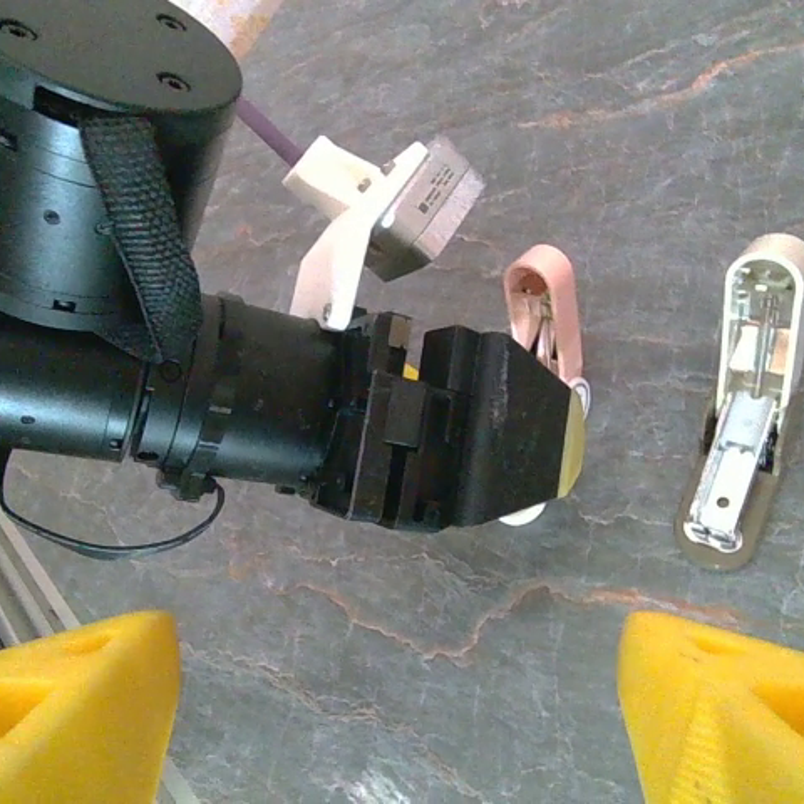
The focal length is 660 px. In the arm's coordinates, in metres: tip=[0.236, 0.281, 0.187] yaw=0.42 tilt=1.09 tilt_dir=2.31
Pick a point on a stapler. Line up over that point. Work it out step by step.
Stapler: at (541, 310)
Spot straight below the gripper: (664, 726)
Offset right in the picture ≈ -0.004 m
Offset up in the picture ≈ 0.141 m
Picture right, in the arm's axes = (cos(yaw), sin(yaw)) = (cos(0.42), sin(0.42)) = (0.913, 0.408)
Picture up, in the arm's axes = (-sin(yaw), cos(yaw)) = (-0.408, 0.913)
Move = offset right · picture right + offset up · picture up = -0.004 · (0.913, 0.408) + 0.141 · (-0.408, 0.913) = (-0.061, 0.127) m
Target = tip + move = (0.236, 0.281) + (-0.061, 0.127) = (0.175, 0.408) m
Distance to move = √((-0.061)² + 0.127²) = 0.141 m
Lined up to begin with (within 0.02 m)? 0.141 ≥ 0.02, so no
